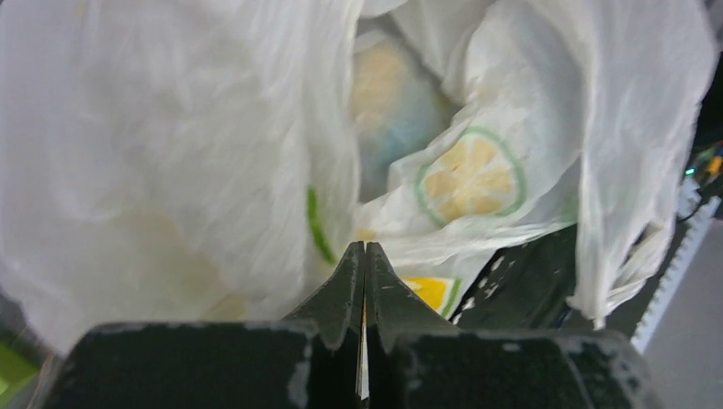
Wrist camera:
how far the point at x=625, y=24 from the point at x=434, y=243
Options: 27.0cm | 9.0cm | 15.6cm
15.6cm
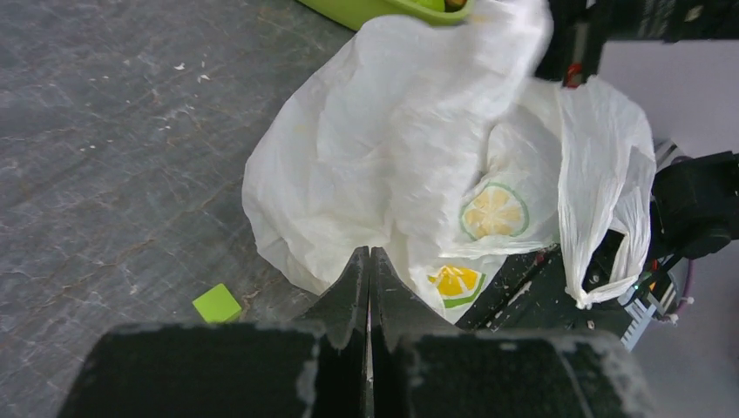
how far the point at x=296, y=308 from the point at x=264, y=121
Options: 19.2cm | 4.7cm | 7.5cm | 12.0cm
19.2cm
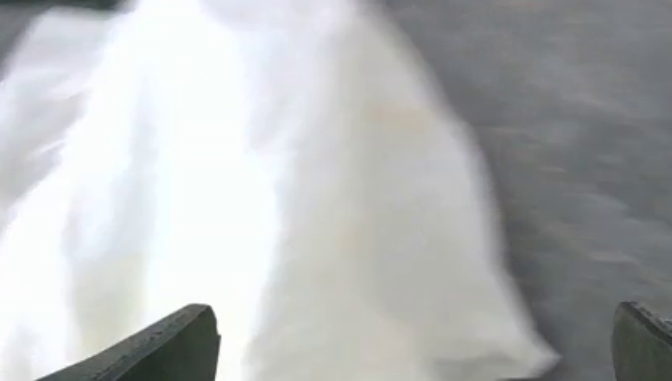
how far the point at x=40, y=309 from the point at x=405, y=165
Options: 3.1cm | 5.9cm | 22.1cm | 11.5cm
11.5cm
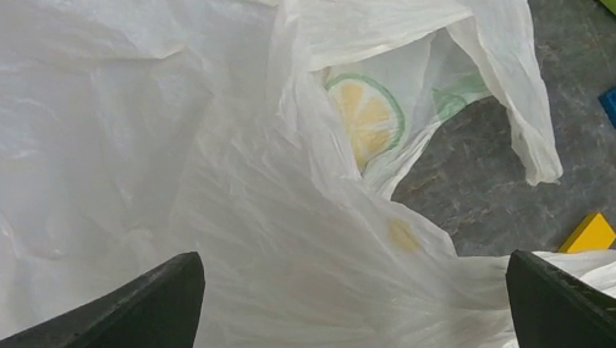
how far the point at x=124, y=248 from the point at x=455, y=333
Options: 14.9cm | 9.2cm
14.9cm
